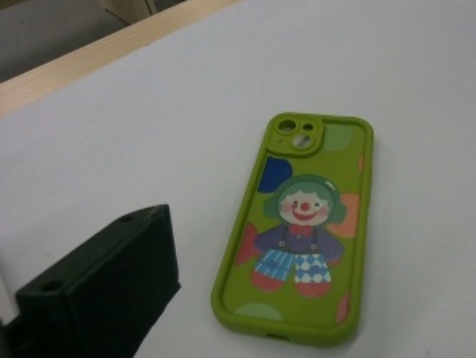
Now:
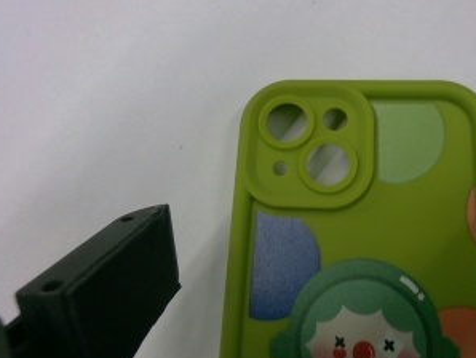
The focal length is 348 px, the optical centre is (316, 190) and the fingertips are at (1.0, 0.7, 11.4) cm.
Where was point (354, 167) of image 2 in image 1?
[312, 142]
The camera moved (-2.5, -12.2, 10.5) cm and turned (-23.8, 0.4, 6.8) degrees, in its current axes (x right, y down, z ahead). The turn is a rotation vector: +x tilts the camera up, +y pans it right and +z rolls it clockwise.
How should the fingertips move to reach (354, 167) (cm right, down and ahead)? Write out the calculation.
Match in image 1: (312, 142)
Lens distortion: small
Corrected for the turn = (312, 142) rotated by (23.8, -0.4, -6.8) degrees = (292, -23)
Shift in y = -23 - 167 = -190 px
Pixels from centre = -23 - 190 = -213 px
Depth = (focal length · move down - pixels from centre · move ahead) / shift = (348 · (-12.2) - (-213) · 10.5) / (-190) = (-4245.6 - (-2236.5)) / (-190) = -2009.1 / (-190) = 10.6 cm
Right of the camera = (x - centre x) · depth / focal length = (354 - 316) · 10.6 / 348 = 1.2 cm
Down from the camera = (y - centre y) · depth / focal length = (167 - 190) · 10.6 / 348 = -0.7 cm
Offset = (right, down, depth) - fingertips = (1.2, -0.7, 10.6) - (1.0, 0.7, 11.4) = (0.2, -1.4, -0.8) cm
If I closed now, would that point be between the fingertips? maybe
